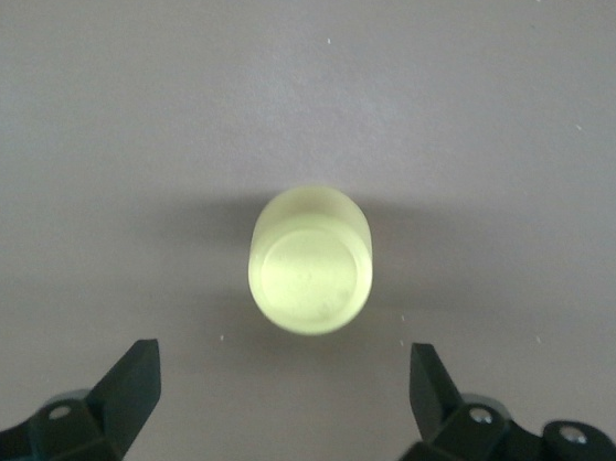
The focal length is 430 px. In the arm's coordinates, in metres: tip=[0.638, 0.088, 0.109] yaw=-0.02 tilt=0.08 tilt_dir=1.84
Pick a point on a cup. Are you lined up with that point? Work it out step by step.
Cup: at (310, 272)
Spot straight below the gripper: (294, 327)
Error right in the image ≈ 0.007 m
Error up in the image ≈ 0.025 m
Image right, in the arm's axes = (cos(yaw), sin(yaw)) = (cos(-0.02), sin(-0.02)) = (1.000, -0.020)
Image up, in the arm's axes = (-sin(yaw), cos(yaw)) = (0.020, 1.000)
Move = error right × image right + error up × image up = 0.007 × (1.000, -0.020) + 0.025 × (0.020, 1.000) = (0.007, 0.025) m
Goal = tip + move = (0.638, 0.088) + (0.007, 0.025) = (0.645, 0.113) m
Distance to move = √(0.007² + 0.025²) = 0.026 m
Lined up (within 0.02 m)? 0.026 ≥ 0.02, so no
